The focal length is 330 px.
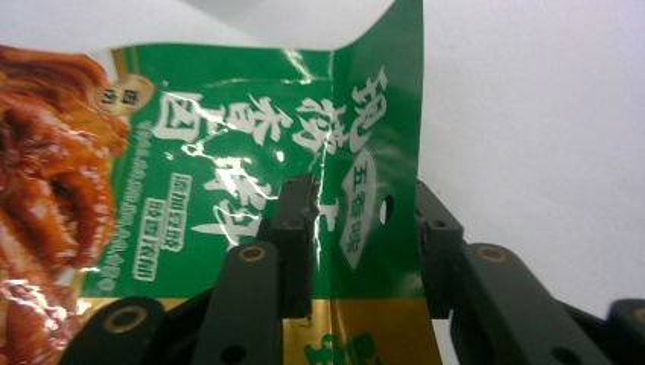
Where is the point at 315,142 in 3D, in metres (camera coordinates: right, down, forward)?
(-0.002, -0.016, 0.129)

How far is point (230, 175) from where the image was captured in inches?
4.74

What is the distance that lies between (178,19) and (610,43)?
0.743 feet

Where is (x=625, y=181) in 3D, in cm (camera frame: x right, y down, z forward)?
(13.2, 0.0, 14.3)

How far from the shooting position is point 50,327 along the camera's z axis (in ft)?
0.337

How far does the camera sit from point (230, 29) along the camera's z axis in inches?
6.67

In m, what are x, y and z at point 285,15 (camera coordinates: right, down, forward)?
(-0.019, -0.088, 0.174)

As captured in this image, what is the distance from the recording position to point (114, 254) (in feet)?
0.361

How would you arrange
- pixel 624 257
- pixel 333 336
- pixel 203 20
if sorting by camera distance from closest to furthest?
pixel 333 336, pixel 624 257, pixel 203 20

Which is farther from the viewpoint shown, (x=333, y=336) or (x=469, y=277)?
(x=333, y=336)

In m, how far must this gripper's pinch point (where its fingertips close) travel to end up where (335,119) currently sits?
0.037

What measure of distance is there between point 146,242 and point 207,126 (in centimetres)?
4.7

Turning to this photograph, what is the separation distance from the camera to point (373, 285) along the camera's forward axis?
0.079m

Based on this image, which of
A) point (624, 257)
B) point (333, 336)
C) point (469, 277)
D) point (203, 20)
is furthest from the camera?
point (203, 20)

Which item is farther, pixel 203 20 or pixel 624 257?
pixel 203 20

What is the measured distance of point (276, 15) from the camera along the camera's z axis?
0.571 feet

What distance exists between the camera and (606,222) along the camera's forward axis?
0.136 meters

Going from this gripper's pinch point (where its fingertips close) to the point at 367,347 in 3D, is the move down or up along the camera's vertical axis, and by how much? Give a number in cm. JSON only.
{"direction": "down", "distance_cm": 4.3}

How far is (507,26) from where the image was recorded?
0.575 feet

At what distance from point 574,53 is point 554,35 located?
1.4 centimetres

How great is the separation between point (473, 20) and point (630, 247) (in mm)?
129

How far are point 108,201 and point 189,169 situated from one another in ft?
0.097

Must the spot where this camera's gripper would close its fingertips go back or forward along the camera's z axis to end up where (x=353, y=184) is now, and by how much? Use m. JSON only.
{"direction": "back", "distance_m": 0.022}

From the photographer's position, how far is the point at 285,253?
78mm

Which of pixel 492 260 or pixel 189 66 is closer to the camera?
pixel 492 260

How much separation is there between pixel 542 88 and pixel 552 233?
0.073m

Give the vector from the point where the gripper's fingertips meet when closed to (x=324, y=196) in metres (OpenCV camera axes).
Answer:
(-0.008, -0.001, 0.005)
